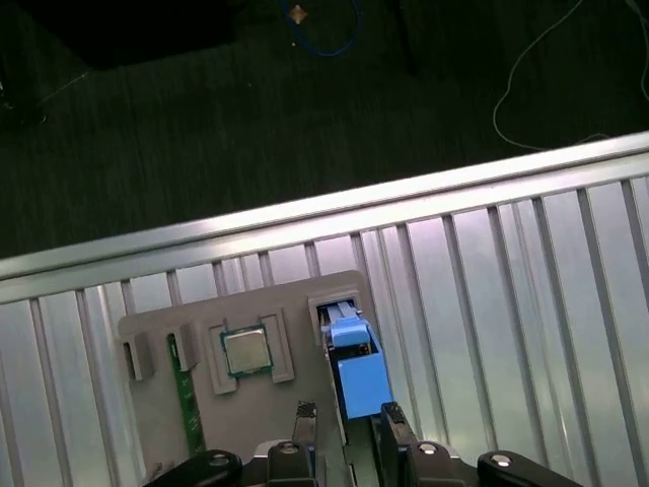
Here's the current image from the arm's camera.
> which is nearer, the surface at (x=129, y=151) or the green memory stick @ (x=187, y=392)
green memory stick @ (x=187, y=392)
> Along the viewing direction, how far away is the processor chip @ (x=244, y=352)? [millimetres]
314
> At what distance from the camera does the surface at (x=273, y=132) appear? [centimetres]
116.4
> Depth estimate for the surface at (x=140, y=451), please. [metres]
0.331
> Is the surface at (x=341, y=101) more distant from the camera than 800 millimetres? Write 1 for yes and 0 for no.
1
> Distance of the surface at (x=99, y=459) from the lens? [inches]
13.0
